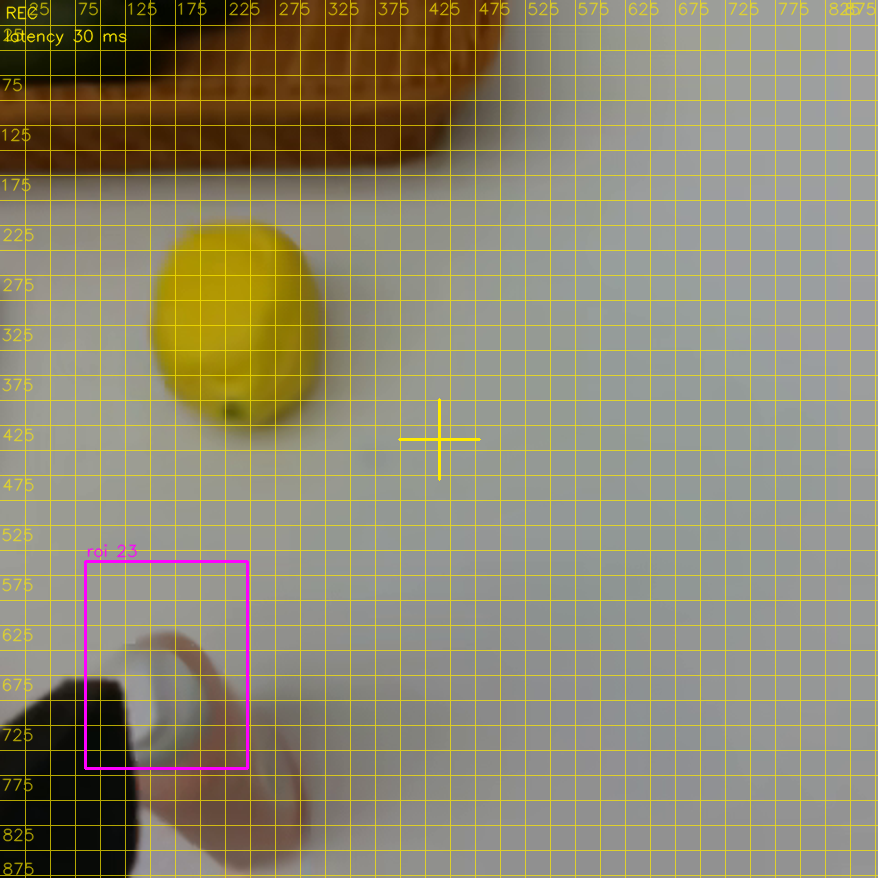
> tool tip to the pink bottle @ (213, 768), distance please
173 mm
